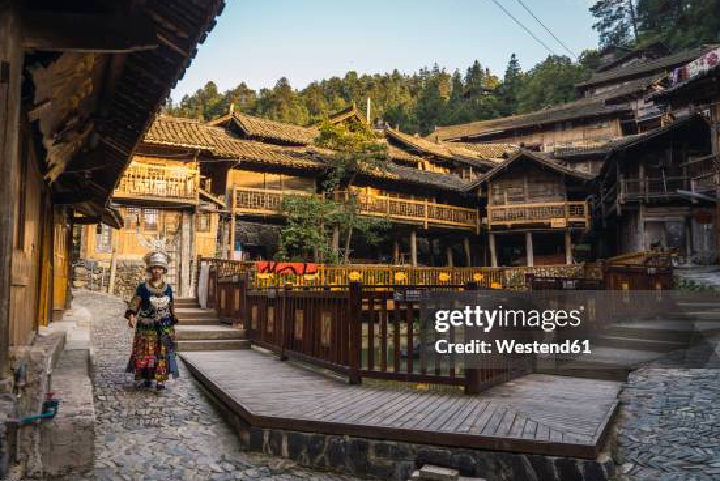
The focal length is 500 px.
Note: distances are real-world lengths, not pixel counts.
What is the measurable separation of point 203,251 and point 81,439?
1935 centimetres

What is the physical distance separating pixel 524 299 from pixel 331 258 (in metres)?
18.1

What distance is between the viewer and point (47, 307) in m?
9.25

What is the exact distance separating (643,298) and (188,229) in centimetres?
1765

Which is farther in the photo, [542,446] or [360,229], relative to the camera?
[360,229]

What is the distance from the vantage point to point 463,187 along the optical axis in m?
32.2

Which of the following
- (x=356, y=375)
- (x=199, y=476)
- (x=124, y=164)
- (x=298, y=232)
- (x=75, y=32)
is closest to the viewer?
(x=75, y=32)

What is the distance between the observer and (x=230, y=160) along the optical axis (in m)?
24.2

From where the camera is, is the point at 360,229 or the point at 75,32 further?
the point at 360,229

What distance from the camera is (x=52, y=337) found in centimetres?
667

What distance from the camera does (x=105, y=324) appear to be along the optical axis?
13.8 m

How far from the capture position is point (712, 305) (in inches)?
433

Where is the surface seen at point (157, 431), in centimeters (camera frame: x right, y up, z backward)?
(-214, -202, -527)

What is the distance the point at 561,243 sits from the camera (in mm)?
33245

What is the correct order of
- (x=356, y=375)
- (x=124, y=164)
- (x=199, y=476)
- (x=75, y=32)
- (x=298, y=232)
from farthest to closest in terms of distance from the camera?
1. (x=298, y=232)
2. (x=124, y=164)
3. (x=356, y=375)
4. (x=199, y=476)
5. (x=75, y=32)

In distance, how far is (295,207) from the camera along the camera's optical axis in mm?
24585

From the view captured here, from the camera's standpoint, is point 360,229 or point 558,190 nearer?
point 360,229

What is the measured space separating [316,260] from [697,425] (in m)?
20.4

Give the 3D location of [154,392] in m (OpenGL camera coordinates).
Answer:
(-2.77, -2.05, -6.73)

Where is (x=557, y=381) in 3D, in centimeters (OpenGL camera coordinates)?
(262, -186, -675)

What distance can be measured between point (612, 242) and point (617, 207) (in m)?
6.04

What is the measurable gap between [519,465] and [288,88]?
177 feet

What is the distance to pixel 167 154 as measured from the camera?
22.3 meters
